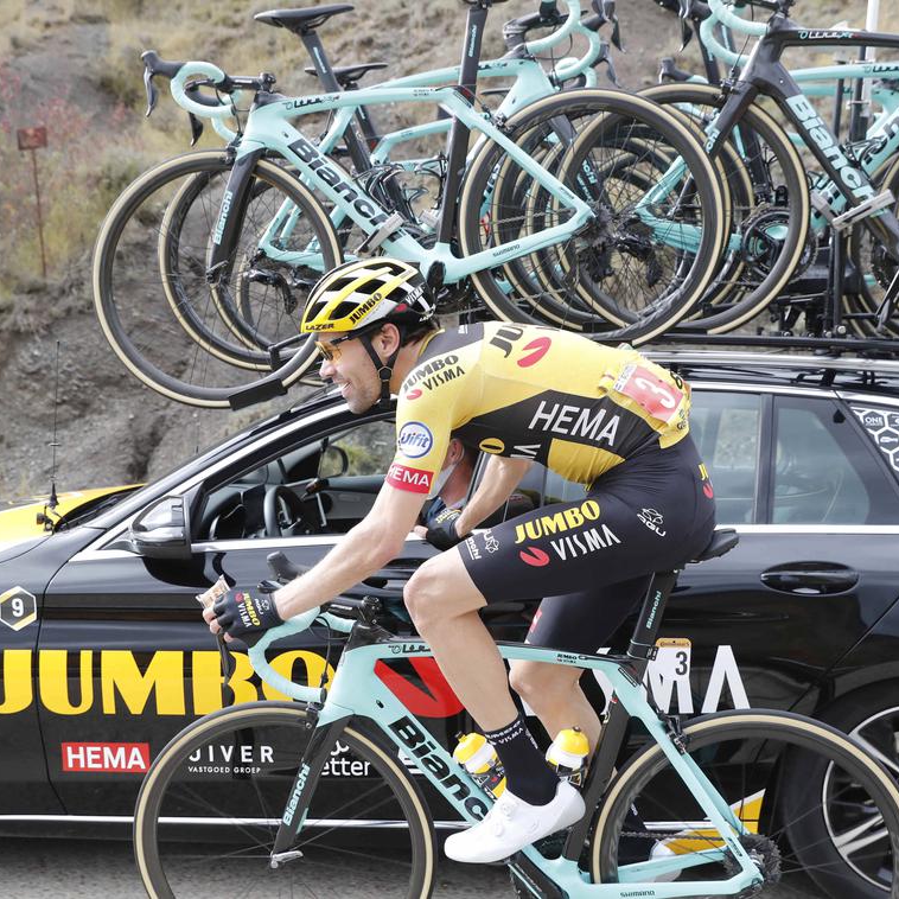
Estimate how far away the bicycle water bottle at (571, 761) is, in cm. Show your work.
Endpoints: (575, 729), (575, 786)
Actual size ≈ 15.5 cm
Apparent size = 786 − 729 = 57 px
Focal length ≈ 1240 px
Distance = focal length × actual size / apparent size = 1240 × 15.5 / 57 = 337.2 cm
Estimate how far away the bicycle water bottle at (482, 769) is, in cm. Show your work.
Endpoints: (459, 738), (505, 784)
Actual size ≈ 17.8 cm
Apparent size = √((505 − 459)² + (784 − 738)²) = 65 px
Distance = focal length × actual size / apparent size = 1240 × 17.8 / 65 = 339.6 cm
